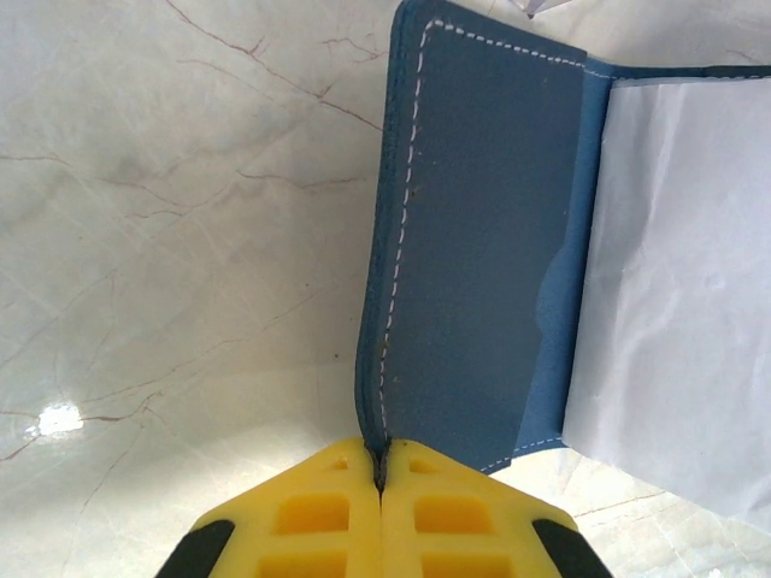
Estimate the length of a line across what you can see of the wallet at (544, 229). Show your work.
True size ≈ 10.8 cm
Edges: (496, 470), (581, 51)
Size in the image = sqrt((581 - 496)^2 + (470 - 51)^2) = 428 px
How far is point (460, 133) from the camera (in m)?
0.098
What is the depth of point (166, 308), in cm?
9.3
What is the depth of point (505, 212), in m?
0.107
